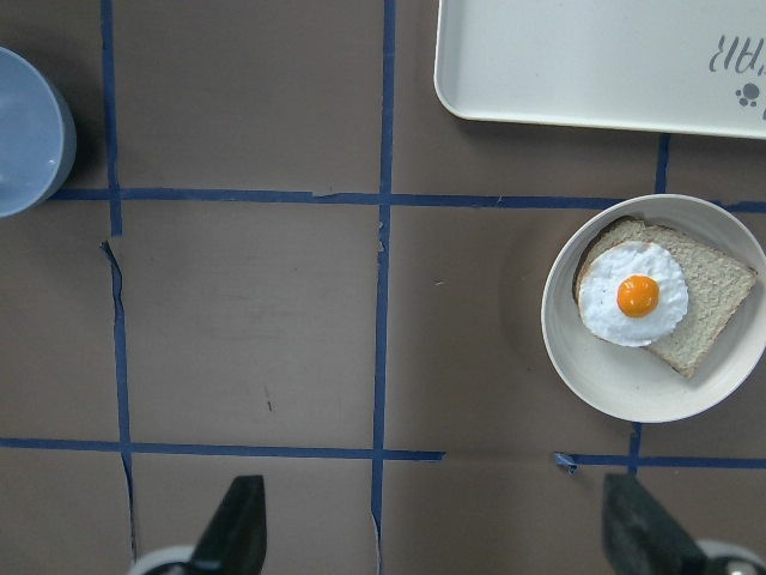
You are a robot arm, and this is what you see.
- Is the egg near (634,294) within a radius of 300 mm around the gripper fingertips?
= No
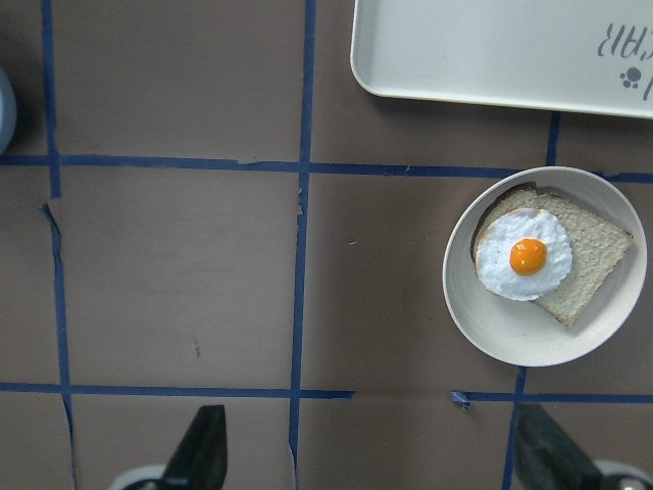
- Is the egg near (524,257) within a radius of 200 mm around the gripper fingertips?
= No
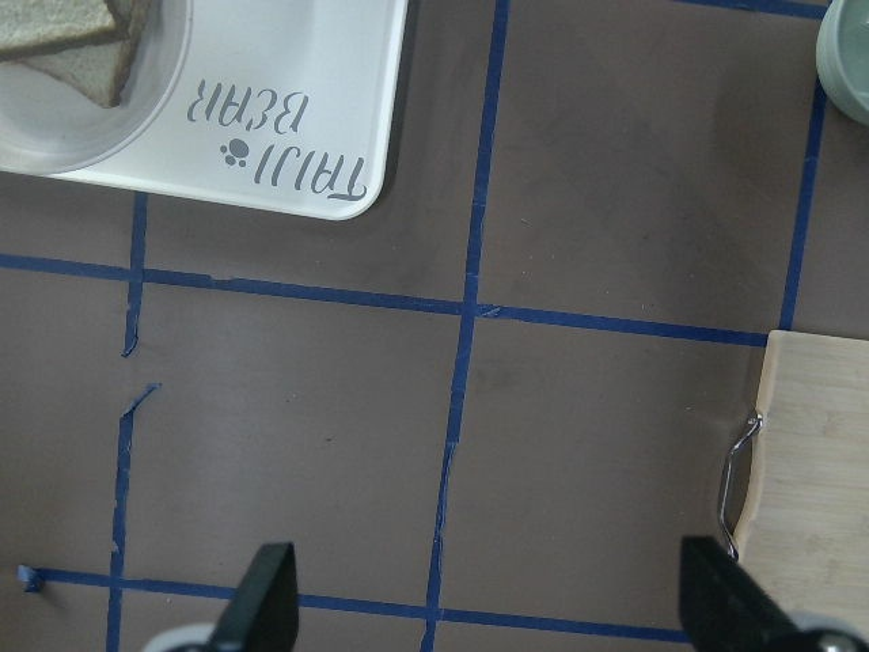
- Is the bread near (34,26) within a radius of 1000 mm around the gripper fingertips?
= Yes
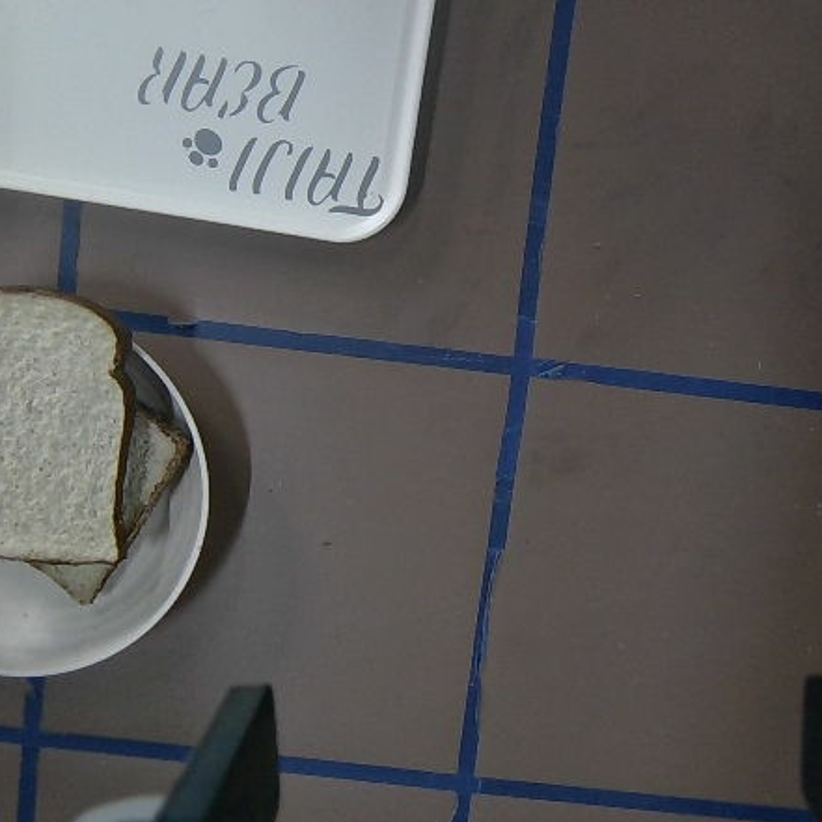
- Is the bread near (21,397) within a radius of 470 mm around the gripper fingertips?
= Yes
